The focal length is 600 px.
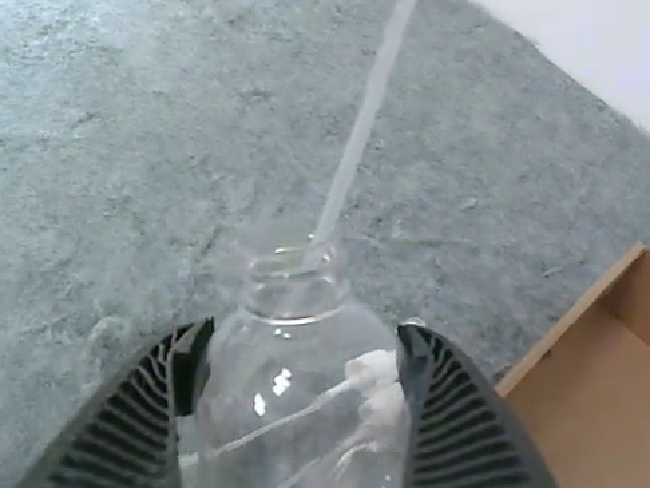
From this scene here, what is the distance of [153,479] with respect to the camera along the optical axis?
0.289ft

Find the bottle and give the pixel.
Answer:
[293, 431]

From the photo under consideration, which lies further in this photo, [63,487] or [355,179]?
[355,179]

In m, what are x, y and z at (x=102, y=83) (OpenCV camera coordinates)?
(-0.131, -0.094, 0.353)

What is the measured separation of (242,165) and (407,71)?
0.14 meters

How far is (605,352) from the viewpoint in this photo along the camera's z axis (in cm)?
30.7

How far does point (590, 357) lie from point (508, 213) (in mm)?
91

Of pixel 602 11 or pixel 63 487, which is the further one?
pixel 602 11

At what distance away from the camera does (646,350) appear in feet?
1.02

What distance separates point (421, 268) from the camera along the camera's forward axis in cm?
31.8

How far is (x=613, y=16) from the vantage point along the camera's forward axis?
0.42 meters

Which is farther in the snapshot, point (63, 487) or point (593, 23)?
point (593, 23)

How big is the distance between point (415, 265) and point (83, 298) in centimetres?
16.3

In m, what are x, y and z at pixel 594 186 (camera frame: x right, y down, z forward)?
(0.167, -0.036, 0.373)

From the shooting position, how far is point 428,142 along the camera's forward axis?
1.209 ft

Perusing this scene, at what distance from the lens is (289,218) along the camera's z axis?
1.053 ft

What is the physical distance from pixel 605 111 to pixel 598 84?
38 mm

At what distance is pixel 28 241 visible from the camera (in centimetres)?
29.0
